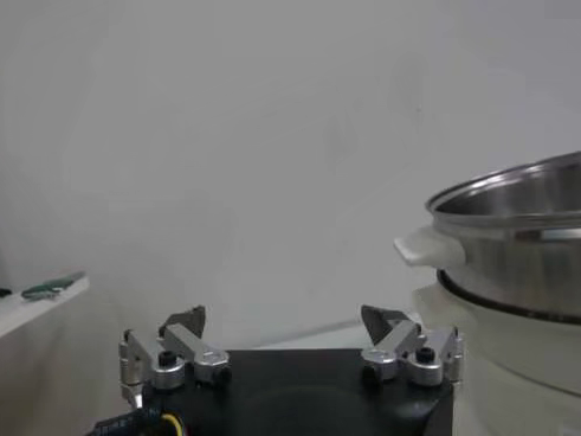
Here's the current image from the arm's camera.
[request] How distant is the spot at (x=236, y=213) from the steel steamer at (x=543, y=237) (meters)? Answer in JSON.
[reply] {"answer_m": 0.489}
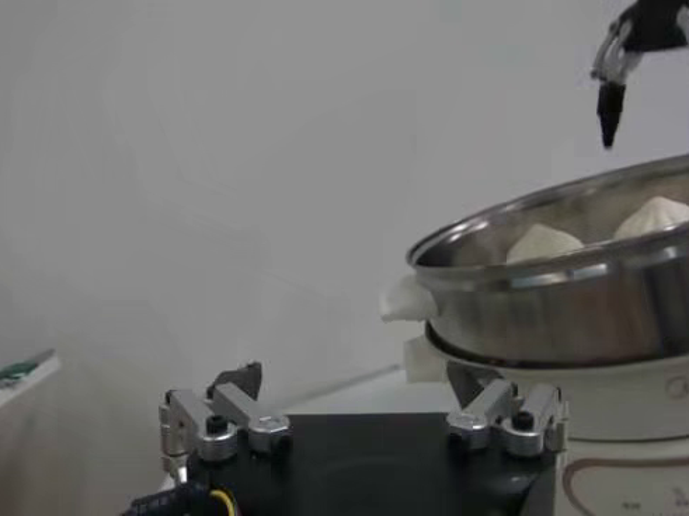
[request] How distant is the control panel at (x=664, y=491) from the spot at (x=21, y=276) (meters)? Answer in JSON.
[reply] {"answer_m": 0.816}
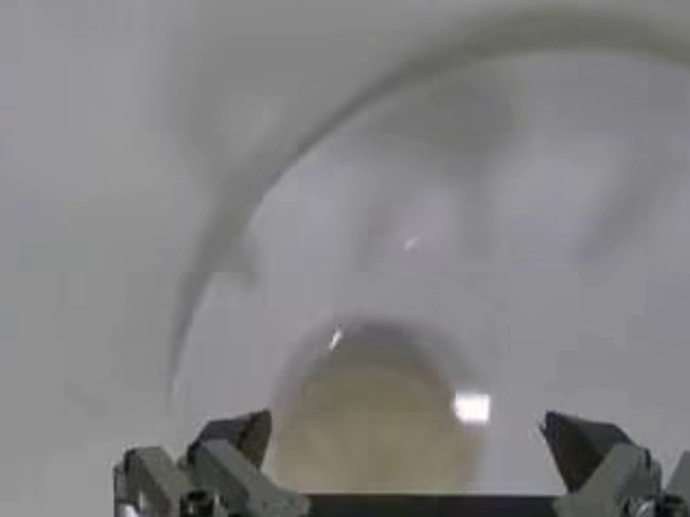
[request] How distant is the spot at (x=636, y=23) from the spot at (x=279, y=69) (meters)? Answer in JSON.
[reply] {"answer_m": 0.152}
